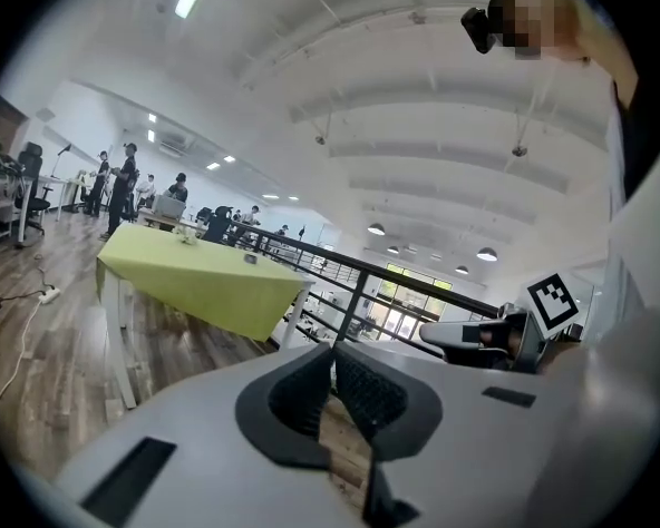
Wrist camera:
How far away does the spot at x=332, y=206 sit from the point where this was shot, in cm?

522.8 cm

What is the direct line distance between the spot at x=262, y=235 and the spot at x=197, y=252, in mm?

1174 mm

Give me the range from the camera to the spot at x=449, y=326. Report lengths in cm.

16.5 cm

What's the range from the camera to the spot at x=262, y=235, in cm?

191.0 cm

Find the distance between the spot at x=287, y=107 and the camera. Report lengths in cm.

272.8 cm

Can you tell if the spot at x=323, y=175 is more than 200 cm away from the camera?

yes

